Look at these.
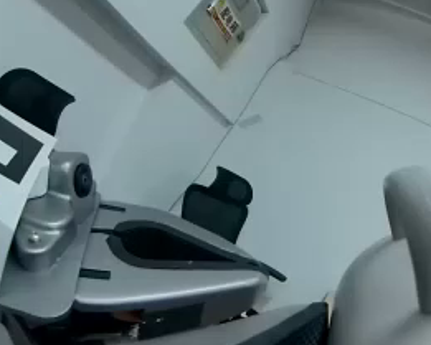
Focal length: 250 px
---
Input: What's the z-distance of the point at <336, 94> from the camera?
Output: Maybe 1.76 meters.
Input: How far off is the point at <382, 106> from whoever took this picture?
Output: About 1.55 meters.
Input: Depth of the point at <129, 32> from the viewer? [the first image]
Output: 1.26 meters.
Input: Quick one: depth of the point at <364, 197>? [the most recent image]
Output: I'd estimate 1.49 meters.
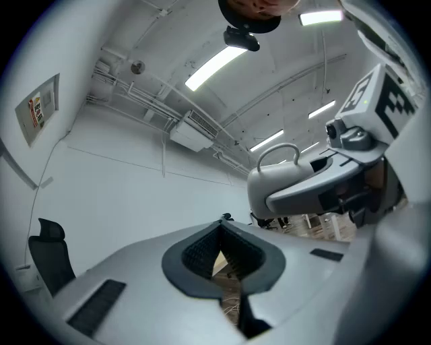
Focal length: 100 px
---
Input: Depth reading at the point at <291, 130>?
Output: Somewhere near 4.00 meters.
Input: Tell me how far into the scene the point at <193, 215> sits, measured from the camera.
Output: Depth: 1.94 meters.
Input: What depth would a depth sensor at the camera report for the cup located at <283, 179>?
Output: Roughly 0.12 meters.
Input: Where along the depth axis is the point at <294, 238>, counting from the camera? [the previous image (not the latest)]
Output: Maybe 1.67 meters.
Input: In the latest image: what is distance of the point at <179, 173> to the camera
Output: 2.15 meters from the camera.
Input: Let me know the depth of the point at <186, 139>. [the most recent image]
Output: Roughly 2.25 meters from the viewpoint.
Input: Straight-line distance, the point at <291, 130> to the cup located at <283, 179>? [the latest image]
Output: About 5.59 meters, straight-line.
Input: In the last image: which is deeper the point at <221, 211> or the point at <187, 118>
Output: Looks like the point at <221, 211>.
